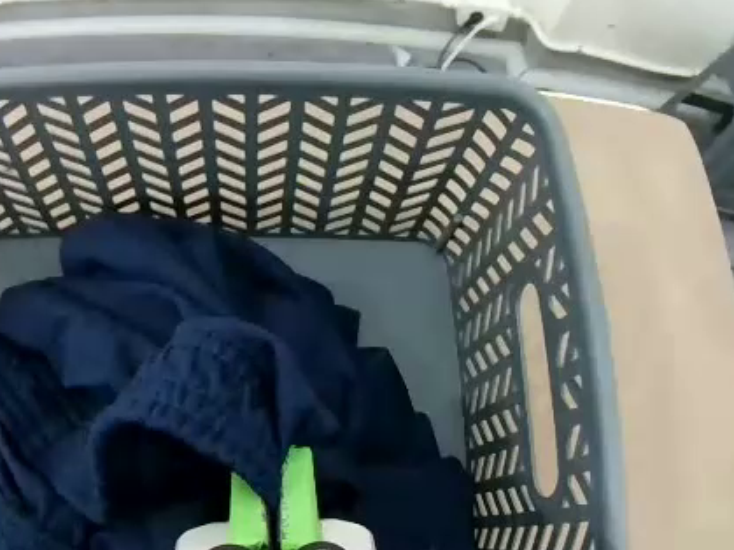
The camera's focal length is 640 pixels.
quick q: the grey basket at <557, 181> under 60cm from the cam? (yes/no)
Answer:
Yes
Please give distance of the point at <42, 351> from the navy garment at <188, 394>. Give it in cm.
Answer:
12.2
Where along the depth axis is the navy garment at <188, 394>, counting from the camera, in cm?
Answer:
12.9
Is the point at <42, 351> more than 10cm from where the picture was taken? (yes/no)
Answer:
Yes
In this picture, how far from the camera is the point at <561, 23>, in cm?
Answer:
146.0
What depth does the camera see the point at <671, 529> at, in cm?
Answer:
31.0
